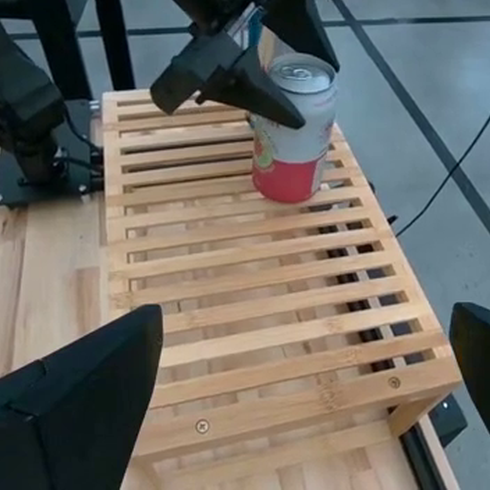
Give the along-axis distance from the fingertip plane to the pink-and-white can at <295, 155>.
=> 28.3cm
Hey, is the hand aimed at the pink-and-white can at <295, 155> to within about 4cm? (yes/no)
=> Yes
